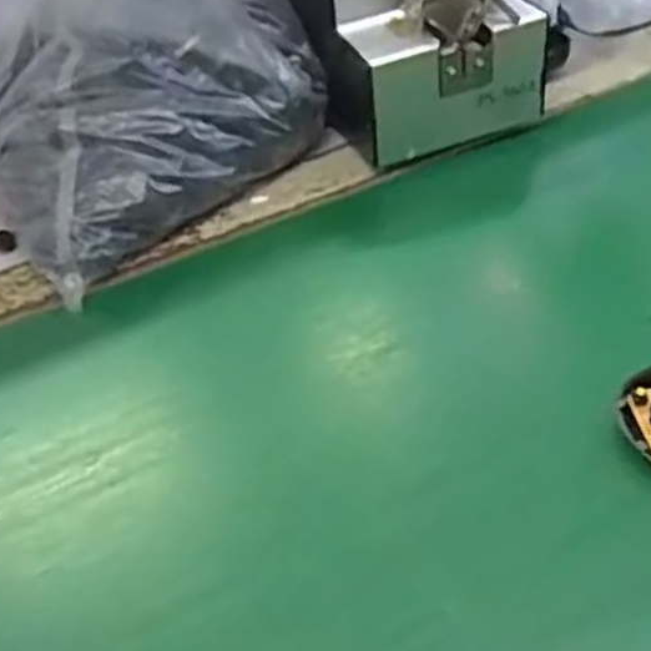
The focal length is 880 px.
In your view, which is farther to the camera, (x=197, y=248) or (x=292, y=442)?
(x=292, y=442)

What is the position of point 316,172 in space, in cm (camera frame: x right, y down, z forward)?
(-0.6, -10.3, 58.6)

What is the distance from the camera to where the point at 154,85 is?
0.54 metres

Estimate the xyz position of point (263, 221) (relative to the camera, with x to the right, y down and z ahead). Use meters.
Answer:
(-0.040, -0.067, 0.564)

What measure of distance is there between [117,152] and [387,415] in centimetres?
26.6

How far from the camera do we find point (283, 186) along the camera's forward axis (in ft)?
1.90

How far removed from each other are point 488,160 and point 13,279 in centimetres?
31.9

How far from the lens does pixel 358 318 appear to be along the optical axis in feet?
1.98

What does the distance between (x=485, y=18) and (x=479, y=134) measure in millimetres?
76

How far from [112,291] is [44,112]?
0.13m

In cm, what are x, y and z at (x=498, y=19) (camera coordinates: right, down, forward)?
(10.9, -19.4, 55.3)

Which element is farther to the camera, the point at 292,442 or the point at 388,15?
the point at 292,442

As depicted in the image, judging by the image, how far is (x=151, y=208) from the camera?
0.53 m

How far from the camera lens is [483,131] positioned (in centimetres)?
59.1

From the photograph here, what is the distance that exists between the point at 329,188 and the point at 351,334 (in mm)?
103

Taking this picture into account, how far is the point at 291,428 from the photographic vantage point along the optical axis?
0.62 m

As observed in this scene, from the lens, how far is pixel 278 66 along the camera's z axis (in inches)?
22.20

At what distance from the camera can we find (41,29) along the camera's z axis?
564 mm

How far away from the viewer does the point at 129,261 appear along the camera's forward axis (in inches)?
20.71

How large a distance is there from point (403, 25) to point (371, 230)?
5.20 inches

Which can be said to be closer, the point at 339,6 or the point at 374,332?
the point at 339,6
